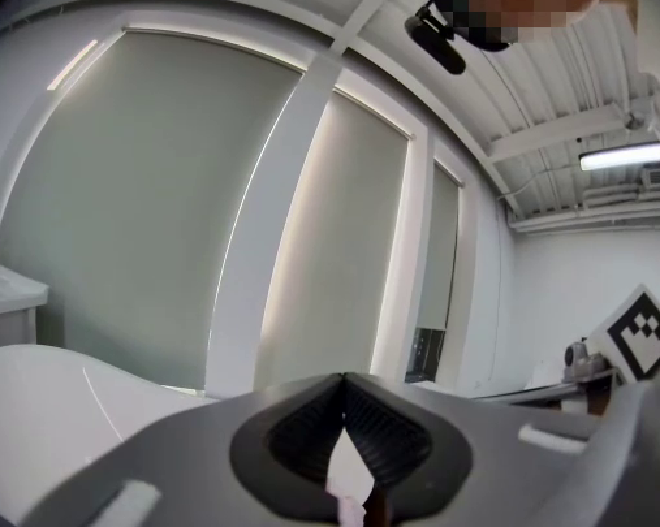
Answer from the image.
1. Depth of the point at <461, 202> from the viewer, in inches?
69.5 inches.
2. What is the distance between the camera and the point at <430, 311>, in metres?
1.448 metres.
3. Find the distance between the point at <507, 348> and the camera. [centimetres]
187.1 centimetres.
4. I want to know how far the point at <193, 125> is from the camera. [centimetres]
80.7 centimetres.
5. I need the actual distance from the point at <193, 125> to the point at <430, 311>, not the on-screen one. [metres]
1.988 metres.
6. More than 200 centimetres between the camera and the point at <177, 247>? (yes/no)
No.
